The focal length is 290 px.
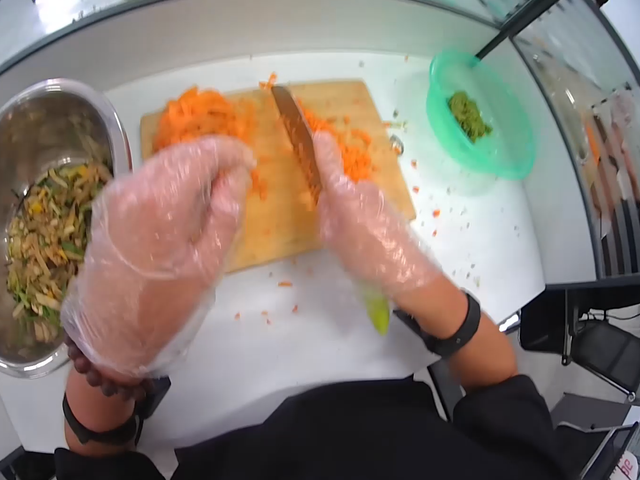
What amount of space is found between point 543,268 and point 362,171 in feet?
1.43

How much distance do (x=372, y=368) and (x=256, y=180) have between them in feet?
0.88

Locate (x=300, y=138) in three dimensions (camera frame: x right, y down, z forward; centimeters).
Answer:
(-2.1, -11.0, 30.1)

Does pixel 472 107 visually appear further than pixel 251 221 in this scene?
Yes

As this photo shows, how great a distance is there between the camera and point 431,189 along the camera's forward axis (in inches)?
15.84

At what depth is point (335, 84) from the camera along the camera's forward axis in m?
0.36

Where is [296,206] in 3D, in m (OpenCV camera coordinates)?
(-0.027, -0.038, 0.324)

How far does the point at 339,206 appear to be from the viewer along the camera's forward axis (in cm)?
24.1

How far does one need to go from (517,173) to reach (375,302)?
427 millimetres

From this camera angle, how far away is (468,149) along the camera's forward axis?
16.85 inches

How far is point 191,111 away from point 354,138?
0.20 metres

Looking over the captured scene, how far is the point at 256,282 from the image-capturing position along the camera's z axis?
12.52 inches

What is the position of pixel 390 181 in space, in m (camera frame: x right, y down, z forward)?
(0.091, -0.075, 0.362)

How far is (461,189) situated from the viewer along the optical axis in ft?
1.37

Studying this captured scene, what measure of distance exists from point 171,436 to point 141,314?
0.28m

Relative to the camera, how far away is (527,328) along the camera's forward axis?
2.794ft

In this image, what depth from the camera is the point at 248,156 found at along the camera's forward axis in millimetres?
170

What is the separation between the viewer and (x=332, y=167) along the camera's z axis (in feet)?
0.86

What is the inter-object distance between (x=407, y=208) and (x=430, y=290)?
0.494ft
